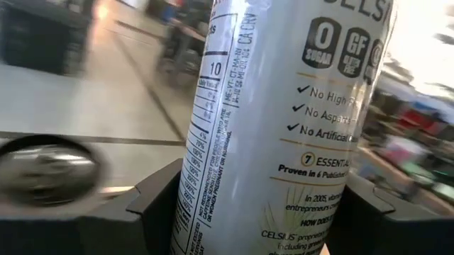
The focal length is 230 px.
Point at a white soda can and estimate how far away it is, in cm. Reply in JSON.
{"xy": [283, 121], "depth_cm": 5.9}
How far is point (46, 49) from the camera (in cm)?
202.0
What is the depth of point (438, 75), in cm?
377.4
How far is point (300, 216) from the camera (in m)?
0.06
